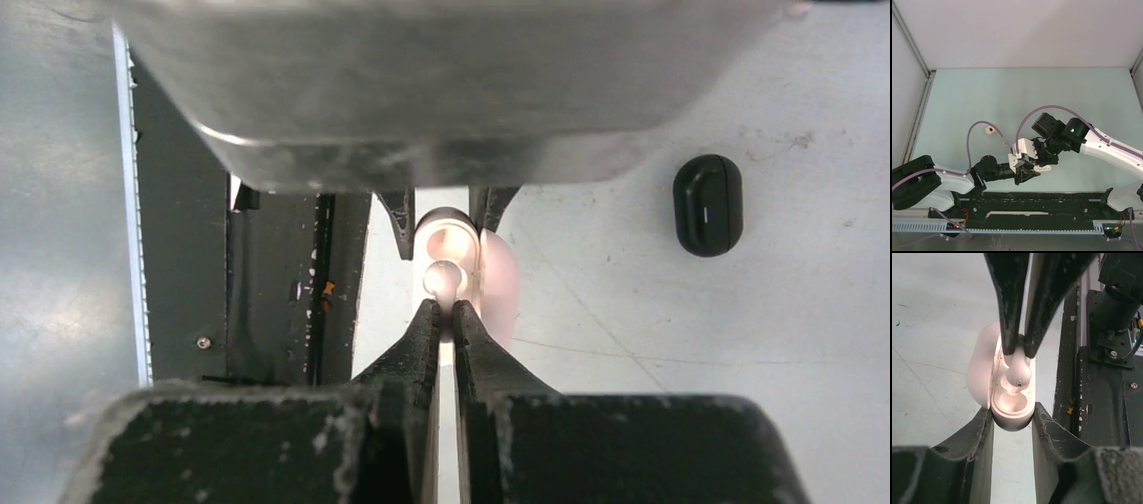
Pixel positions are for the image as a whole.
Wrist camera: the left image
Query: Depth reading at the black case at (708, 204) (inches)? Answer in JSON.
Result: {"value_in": 10.9}
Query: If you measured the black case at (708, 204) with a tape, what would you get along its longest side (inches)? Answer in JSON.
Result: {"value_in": 2.6}
